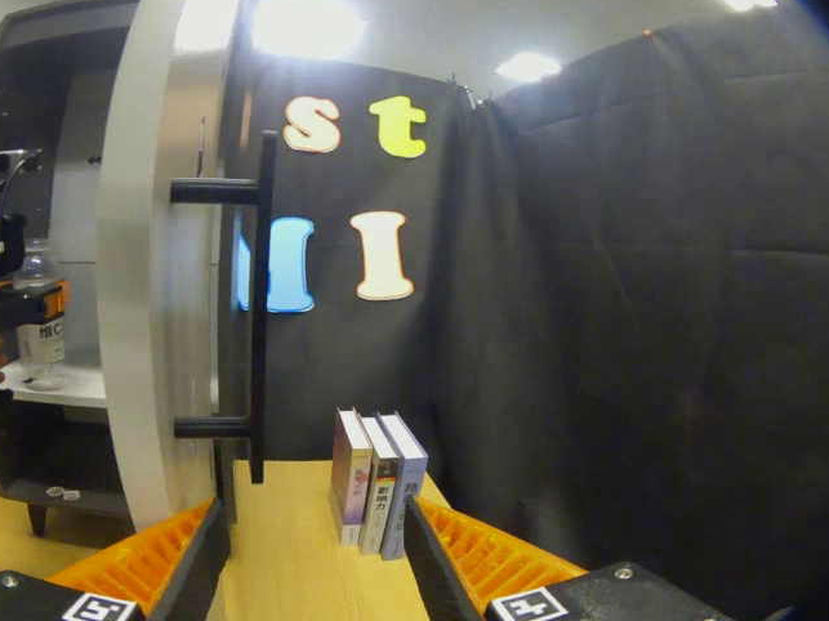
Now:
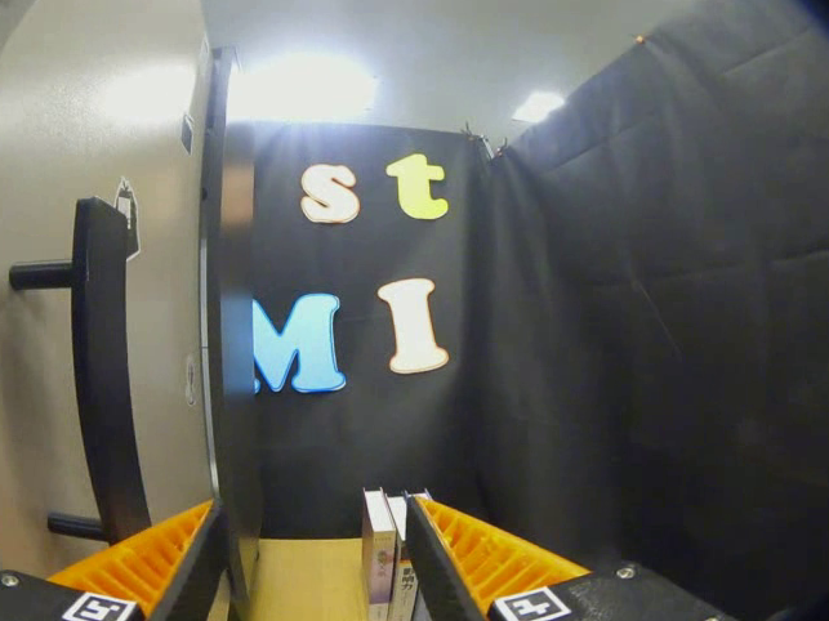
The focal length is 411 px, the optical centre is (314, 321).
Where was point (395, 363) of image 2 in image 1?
[362, 290]
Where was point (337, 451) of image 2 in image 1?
[303, 372]
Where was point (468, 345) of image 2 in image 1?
[433, 280]
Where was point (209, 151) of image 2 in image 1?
[230, 82]
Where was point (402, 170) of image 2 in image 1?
[385, 110]
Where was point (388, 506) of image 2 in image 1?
[362, 426]
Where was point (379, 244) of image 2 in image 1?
[356, 176]
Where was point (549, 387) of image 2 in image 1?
[506, 328]
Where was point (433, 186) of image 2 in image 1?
[414, 127]
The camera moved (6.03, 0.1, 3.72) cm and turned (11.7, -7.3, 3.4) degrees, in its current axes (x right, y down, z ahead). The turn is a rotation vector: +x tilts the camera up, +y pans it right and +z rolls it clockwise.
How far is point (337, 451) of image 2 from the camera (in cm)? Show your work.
In image 1: (303, 372)
Lens distortion: too large to triangulate
Depth by eye ≈ 93.6 cm
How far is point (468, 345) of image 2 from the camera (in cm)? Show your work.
In image 1: (433, 280)
Lens distortion: too large to triangulate
Depth by eye ≈ 101.0 cm
